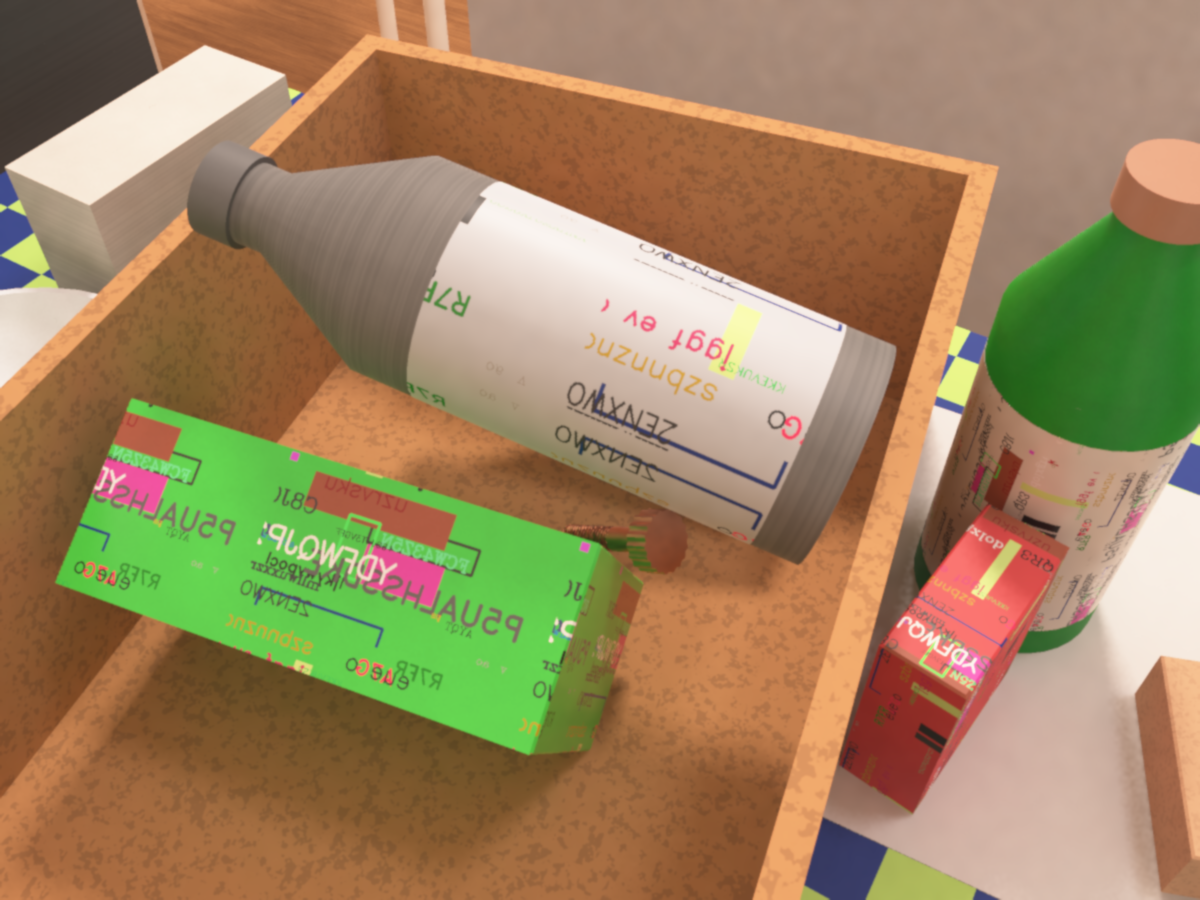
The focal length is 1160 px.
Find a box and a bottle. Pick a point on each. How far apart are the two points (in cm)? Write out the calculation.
Box: at (357, 580), depth ≈ 33.4 cm
Bottle: at (1086, 390), depth ≈ 33.1 cm
Difference across the image ≈ 21.5 cm
Depth difference = 33.4 − 33.1 = 0.3 cm
Total distance = √(difference across the image² + depth difference²) = √(21.5² + 0.3²) = 21.5 cm
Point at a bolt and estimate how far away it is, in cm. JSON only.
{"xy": [642, 539], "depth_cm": 33.7}
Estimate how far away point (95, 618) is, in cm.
40.4
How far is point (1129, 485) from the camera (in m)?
0.354
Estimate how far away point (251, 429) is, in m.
0.467
